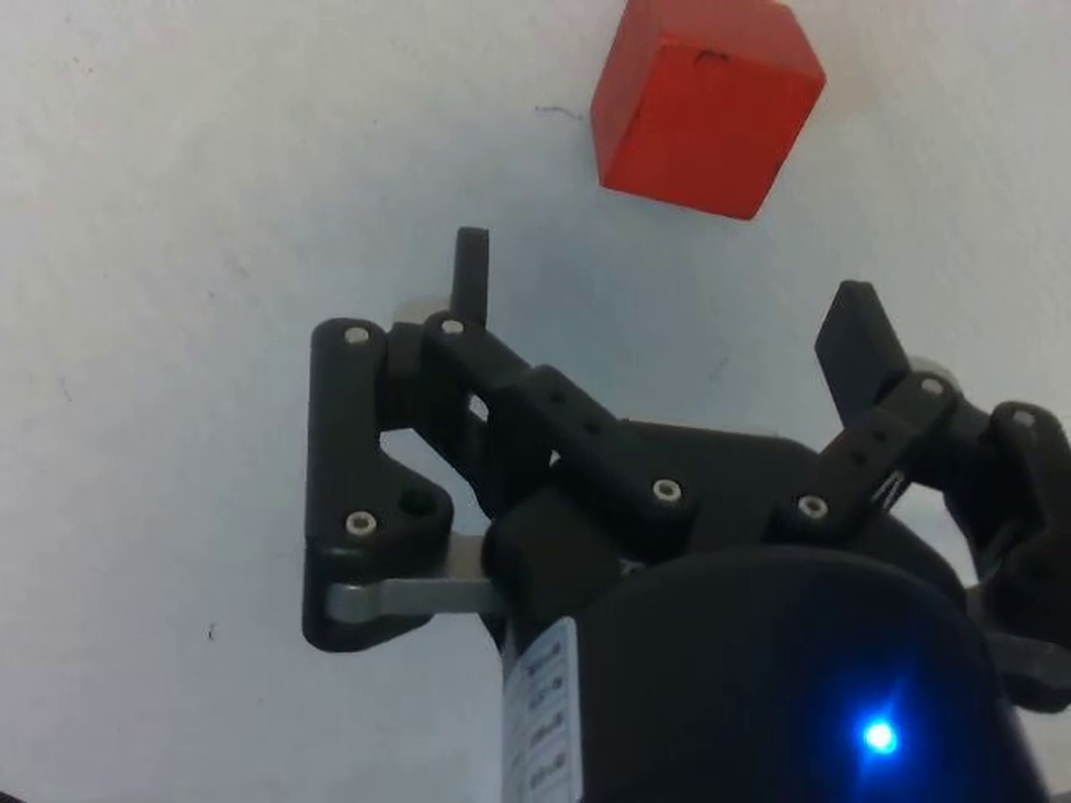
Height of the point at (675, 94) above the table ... 0.052 m
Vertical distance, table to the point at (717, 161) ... 0.051 m
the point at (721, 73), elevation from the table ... 0.051 m
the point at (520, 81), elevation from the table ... 0.000 m
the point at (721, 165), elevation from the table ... 0.051 m
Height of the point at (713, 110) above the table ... 0.051 m
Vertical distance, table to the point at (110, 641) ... 0.000 m
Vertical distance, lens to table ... 0.312 m
